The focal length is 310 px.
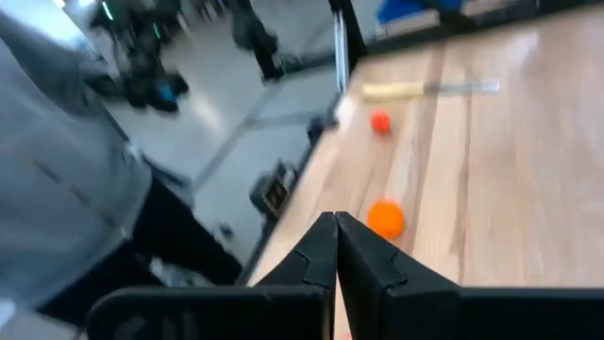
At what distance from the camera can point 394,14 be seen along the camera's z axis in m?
2.050

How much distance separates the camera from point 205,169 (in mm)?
2422

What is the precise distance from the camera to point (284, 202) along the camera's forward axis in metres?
0.435

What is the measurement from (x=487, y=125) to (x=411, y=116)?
0.360 feet

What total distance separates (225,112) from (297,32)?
1179 millimetres

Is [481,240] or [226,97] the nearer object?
[481,240]

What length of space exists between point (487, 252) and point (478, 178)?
0.095m

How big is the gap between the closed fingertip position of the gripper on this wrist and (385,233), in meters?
0.231

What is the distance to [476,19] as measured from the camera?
550mm

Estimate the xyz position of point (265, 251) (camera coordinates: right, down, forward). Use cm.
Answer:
(-4.9, 10.4, 39.6)

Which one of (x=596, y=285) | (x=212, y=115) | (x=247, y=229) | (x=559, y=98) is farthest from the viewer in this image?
(x=212, y=115)

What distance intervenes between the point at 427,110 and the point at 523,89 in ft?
0.411

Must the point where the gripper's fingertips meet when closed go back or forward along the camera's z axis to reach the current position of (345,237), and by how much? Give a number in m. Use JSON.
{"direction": "back", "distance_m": 0.026}

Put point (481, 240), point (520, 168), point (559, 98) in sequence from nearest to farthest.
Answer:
point (481, 240)
point (520, 168)
point (559, 98)

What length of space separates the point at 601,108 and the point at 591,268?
0.211m

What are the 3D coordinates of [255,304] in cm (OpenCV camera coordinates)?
(-0.5, 1.5, 3.4)

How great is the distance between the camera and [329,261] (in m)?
0.068

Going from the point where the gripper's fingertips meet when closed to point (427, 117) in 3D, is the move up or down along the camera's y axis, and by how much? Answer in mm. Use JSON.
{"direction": "up", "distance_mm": 100}

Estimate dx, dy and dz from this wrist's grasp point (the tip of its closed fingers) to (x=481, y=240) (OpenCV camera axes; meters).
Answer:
(0.161, 0.047, 0.180)

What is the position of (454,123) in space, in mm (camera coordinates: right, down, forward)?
(211, -68, 422)

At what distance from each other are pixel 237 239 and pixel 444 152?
1434mm

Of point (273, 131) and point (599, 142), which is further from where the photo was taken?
point (273, 131)

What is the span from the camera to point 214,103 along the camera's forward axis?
3458 mm

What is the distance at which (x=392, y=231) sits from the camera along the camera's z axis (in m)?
0.319

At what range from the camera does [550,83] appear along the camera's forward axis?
0.398m

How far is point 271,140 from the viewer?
2.321 m

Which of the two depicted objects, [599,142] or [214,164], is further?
[214,164]
